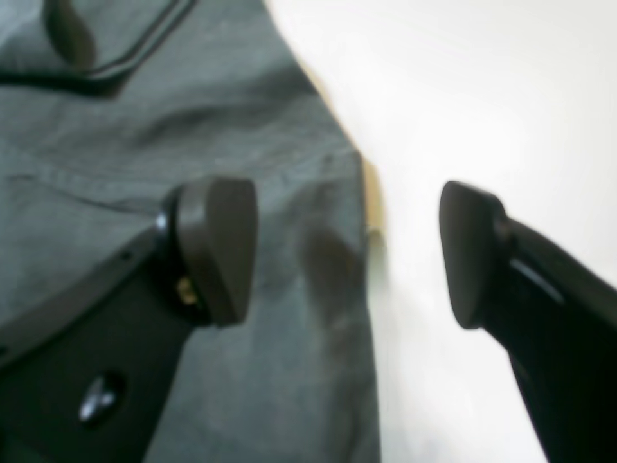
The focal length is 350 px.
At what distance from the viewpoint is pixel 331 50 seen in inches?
6.04

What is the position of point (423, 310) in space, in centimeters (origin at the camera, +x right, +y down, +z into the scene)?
(5.0, 3.4, 14.7)

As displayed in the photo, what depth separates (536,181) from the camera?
142mm

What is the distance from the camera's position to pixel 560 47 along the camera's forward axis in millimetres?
142

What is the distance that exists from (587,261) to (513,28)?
0.106 m

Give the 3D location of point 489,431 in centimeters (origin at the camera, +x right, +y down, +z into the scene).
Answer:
(7.7, 8.5, 14.1)

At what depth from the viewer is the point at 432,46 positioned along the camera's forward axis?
0.486 ft

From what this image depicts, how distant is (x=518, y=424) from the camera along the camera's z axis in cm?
14.0

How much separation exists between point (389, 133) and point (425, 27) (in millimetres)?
50

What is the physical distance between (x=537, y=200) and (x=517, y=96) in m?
0.046

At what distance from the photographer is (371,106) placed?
0.150 m

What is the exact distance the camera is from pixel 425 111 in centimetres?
14.8

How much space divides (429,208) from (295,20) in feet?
0.332

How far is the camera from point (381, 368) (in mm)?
147

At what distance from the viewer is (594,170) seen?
0.139 metres

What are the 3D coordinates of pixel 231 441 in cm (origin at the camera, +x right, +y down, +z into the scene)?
(-3.2, 8.9, 15.3)

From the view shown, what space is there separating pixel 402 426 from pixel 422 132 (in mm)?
126

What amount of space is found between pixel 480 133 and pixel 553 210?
4.6 cm
